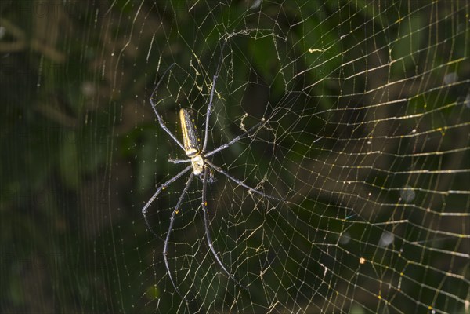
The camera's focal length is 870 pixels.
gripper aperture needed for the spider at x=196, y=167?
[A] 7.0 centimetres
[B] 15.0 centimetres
A
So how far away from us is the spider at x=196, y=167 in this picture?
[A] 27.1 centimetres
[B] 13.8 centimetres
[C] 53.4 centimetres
C
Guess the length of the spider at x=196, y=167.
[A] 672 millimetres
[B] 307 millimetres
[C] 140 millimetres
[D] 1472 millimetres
C
